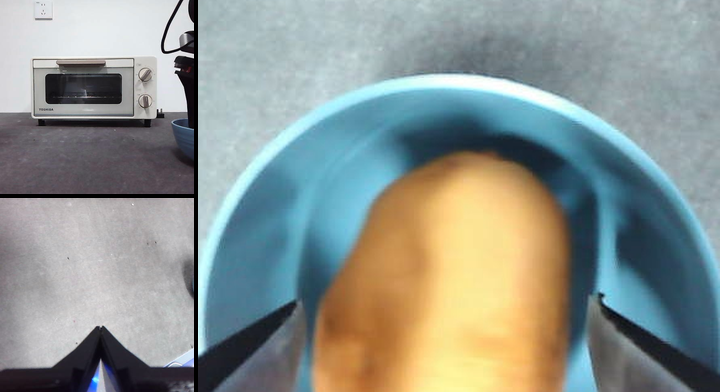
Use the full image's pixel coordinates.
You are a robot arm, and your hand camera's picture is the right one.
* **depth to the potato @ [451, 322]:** 0.117 m
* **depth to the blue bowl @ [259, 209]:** 0.136 m
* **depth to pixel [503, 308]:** 0.120 m
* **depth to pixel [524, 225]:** 0.125 m
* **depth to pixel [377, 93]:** 0.120 m
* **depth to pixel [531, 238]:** 0.125 m
